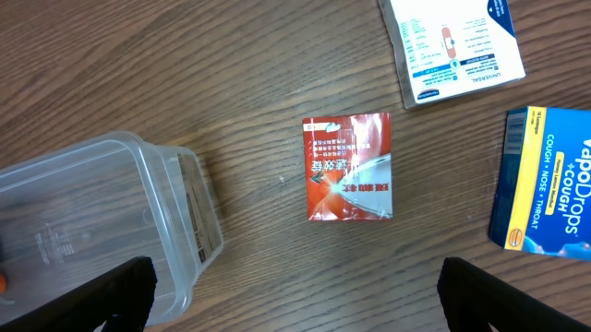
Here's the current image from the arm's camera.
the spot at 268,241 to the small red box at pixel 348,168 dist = 11cm
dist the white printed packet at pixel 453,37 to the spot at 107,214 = 36cm
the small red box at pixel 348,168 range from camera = 24cm
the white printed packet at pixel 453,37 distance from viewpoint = 22cm
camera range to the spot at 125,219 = 31cm
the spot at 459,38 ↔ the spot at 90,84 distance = 34cm
